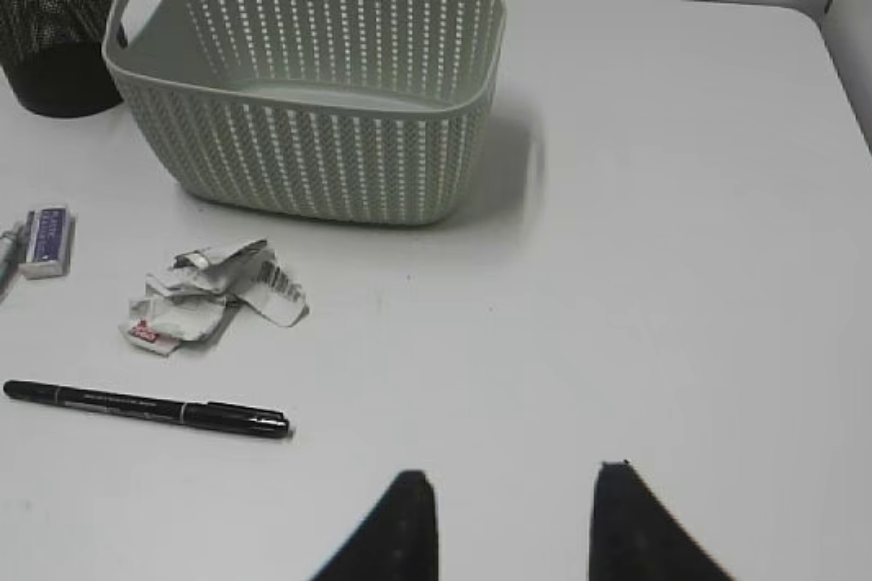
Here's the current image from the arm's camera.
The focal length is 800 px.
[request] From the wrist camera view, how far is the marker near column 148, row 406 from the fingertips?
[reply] 31.2 centimeters
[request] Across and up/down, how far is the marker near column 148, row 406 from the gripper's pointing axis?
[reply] 17.0 centimeters to the left; 10.2 centimeters down
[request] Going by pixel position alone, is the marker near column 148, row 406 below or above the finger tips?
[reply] above
